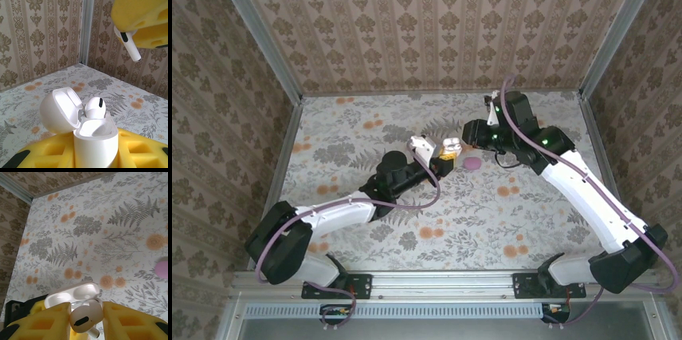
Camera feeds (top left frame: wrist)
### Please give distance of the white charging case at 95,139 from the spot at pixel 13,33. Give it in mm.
547

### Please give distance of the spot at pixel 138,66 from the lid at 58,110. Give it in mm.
653

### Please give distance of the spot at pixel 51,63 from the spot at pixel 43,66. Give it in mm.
48

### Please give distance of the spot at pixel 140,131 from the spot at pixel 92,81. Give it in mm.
306

